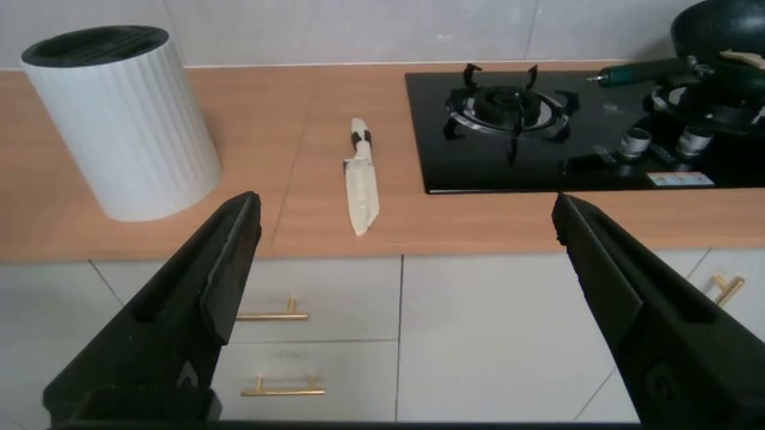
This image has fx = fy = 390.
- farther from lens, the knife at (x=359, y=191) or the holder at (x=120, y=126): knife
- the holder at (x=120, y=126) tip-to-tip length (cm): 22.8
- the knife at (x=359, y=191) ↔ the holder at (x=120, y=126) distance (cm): 27.1
